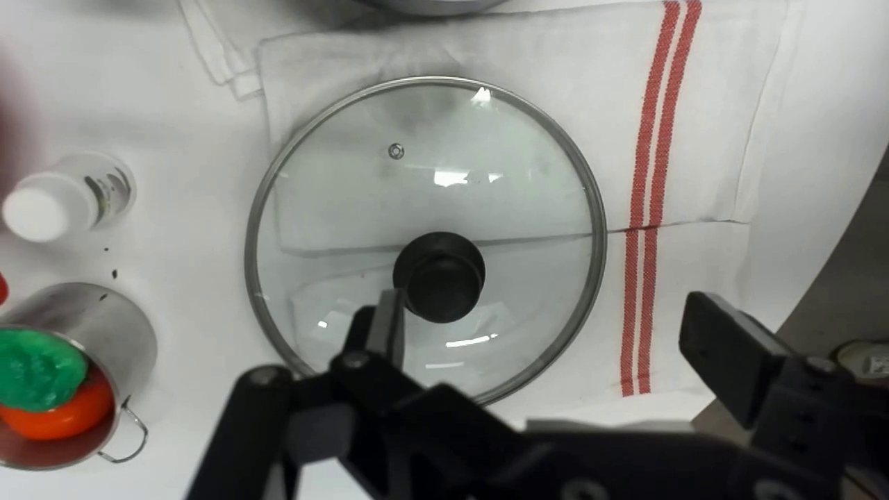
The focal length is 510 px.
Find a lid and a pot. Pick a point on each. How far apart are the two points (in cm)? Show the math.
Lid: at (427, 196), depth ≈ 34.6 cm
Pot: at (81, 313), depth ≈ 30.5 cm
Offset in the image plane ≈ 21.9 cm
Depth offset = 34.6 − 30.5 = 4.1 cm
Distance = √(offset in the image plane² + depth offset²) = √(21.9² + 4.1²) = 22.3 cm
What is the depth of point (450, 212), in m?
0.352
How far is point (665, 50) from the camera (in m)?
0.342
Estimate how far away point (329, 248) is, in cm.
34.8
